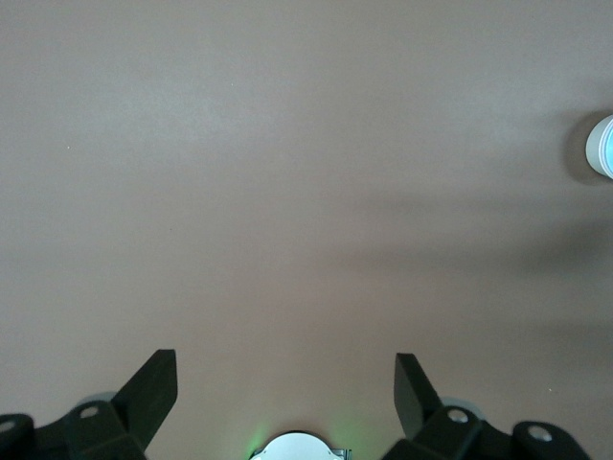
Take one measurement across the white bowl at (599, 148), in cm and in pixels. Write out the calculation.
Actual span ≈ 7.9 cm
Edge pixels: (599, 122), (599, 172)
Span in pixels = 172 − 122 = 50 px
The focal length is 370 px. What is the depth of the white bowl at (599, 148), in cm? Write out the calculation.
Depth = focal length × actual span / span in pixels = 370 × 7.9 / 50 = 58.5 cm
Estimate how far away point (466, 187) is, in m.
0.612
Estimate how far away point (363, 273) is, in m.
0.644
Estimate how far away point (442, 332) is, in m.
0.668
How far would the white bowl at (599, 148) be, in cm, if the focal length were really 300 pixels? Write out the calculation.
Depth = focal length × actual span / span in pixels = 300 × 7.9 / 50 = 47.4 cm
